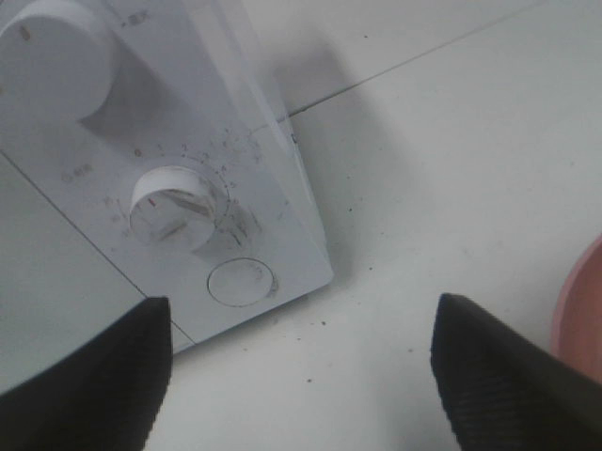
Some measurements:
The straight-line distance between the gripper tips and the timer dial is 4 in.
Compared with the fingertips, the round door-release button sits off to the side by 1 in left.
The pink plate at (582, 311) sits 5 in from the gripper's fingertips.
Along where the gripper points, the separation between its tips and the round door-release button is 5 in.
